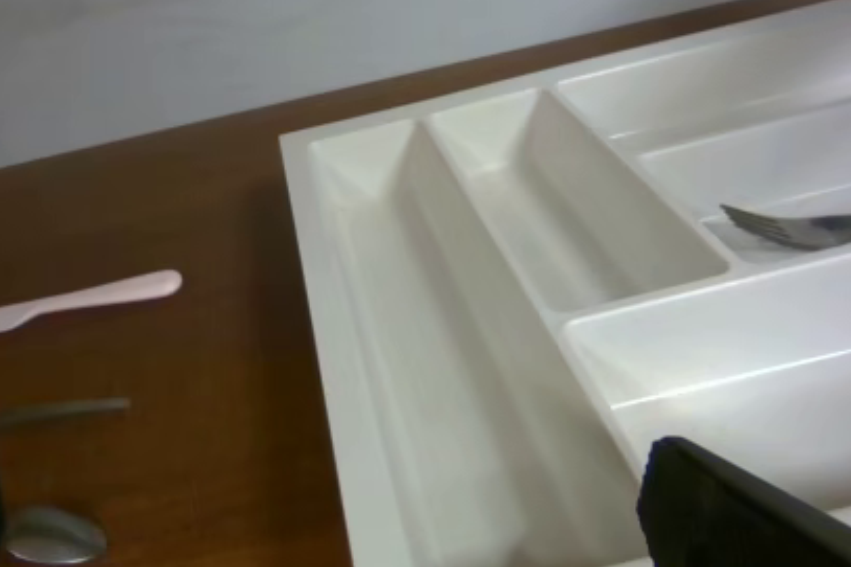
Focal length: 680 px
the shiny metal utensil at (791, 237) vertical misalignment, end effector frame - Down 76 mm.
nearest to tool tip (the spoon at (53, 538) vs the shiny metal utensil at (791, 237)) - The spoon.
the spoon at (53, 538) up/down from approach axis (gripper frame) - Down 163 mm.
